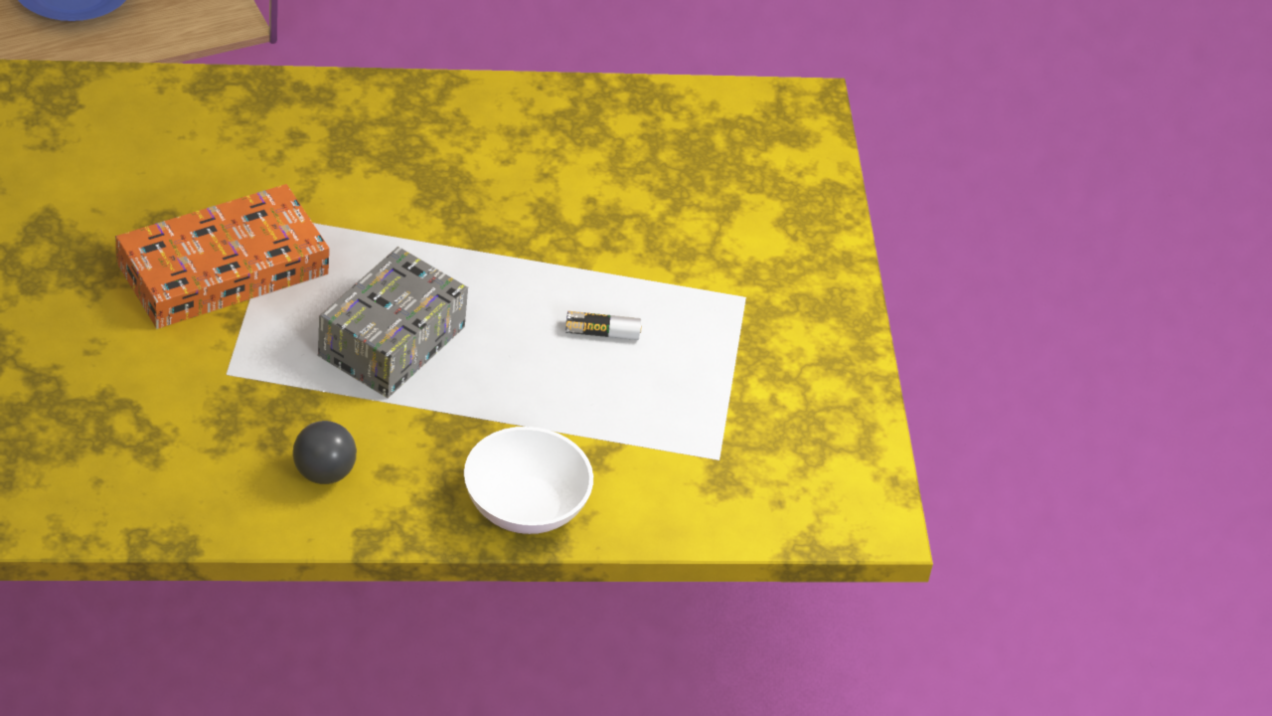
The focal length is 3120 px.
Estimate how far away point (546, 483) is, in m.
2.804
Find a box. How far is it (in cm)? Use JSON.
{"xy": [392, 321], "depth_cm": 284.9}
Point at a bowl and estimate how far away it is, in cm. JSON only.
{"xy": [528, 479], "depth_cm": 280.5}
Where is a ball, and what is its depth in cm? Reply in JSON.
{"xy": [324, 452], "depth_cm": 274.3}
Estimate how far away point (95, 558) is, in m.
2.701
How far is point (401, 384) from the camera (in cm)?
287.0
